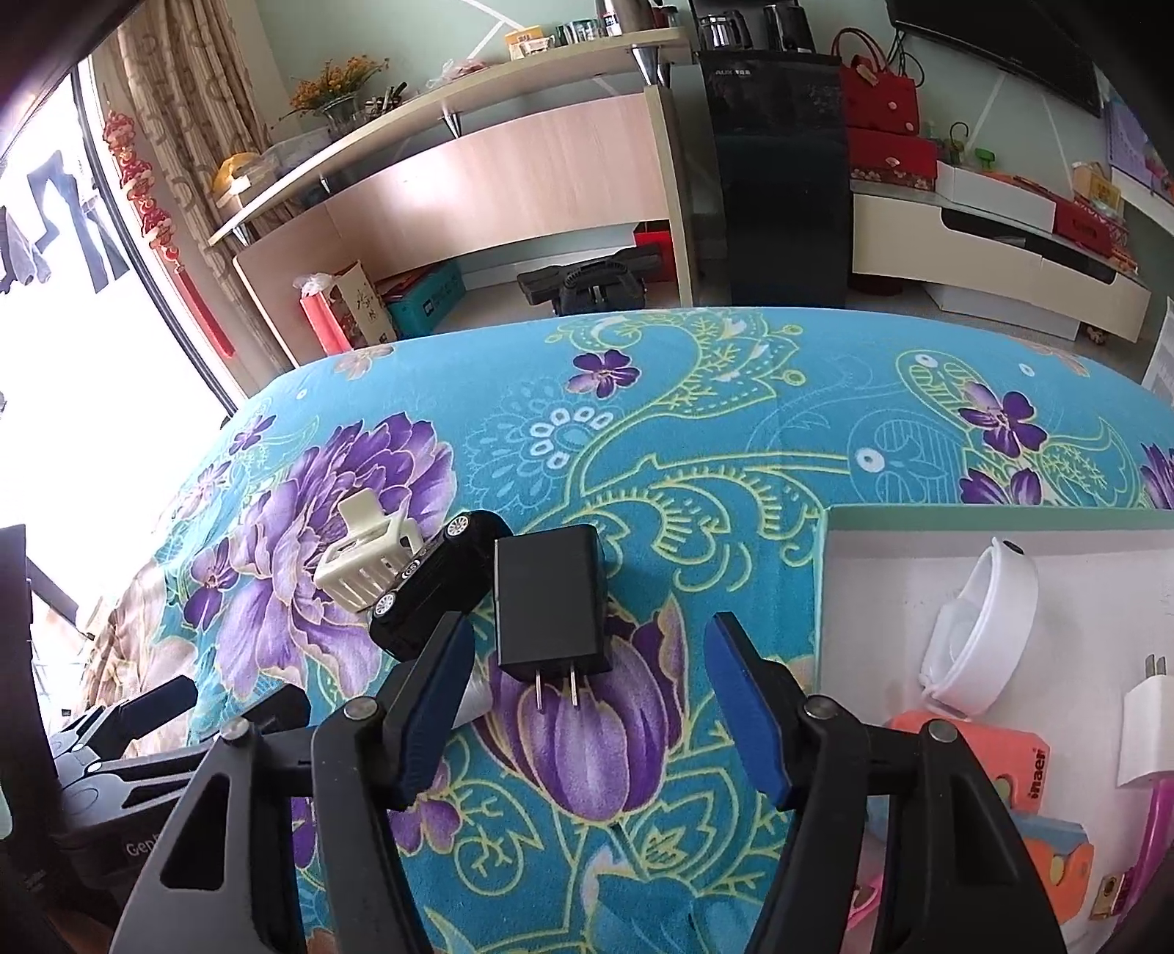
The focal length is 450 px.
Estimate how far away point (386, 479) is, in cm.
25.6
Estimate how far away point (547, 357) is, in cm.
28.4
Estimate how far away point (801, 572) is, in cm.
16.2
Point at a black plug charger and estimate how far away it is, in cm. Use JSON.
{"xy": [548, 577], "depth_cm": 15.8}
